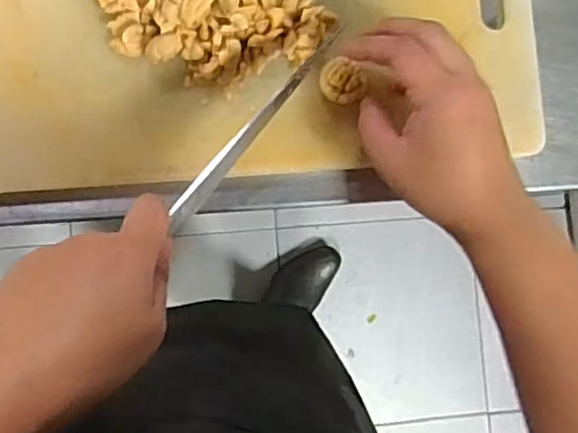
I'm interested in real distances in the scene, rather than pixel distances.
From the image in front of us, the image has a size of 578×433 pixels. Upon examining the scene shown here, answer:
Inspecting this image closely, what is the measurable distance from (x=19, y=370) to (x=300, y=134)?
239 mm

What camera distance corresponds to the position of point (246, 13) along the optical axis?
0.398 metres

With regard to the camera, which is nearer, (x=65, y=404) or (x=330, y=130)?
(x=65, y=404)

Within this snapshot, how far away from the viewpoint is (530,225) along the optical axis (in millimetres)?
361

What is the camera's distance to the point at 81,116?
0.397 meters

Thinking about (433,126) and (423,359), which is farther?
(423,359)

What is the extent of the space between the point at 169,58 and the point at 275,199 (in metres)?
0.116

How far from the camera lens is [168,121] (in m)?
0.410

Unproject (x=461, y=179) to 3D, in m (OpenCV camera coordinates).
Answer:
(0.092, -0.021, 0.371)

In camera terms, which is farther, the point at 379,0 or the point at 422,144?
the point at 379,0

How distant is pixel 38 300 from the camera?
28.5 cm

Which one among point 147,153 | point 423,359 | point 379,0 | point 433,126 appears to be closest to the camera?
point 433,126

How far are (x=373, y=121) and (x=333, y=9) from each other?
0.312 feet

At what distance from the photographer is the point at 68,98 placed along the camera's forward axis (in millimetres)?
395

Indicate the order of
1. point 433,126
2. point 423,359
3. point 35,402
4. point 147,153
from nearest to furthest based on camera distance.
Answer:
point 35,402 < point 433,126 < point 147,153 < point 423,359

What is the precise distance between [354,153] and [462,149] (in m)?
0.084

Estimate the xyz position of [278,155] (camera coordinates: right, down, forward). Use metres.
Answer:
(-0.009, -0.040, 0.427)

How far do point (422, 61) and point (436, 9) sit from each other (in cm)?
11.0

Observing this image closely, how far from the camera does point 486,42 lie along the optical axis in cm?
47.1

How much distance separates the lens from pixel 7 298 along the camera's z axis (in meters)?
0.288

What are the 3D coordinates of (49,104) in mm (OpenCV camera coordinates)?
(-153, -72, 392)

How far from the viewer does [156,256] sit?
320mm

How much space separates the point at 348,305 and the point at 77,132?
1.030 m
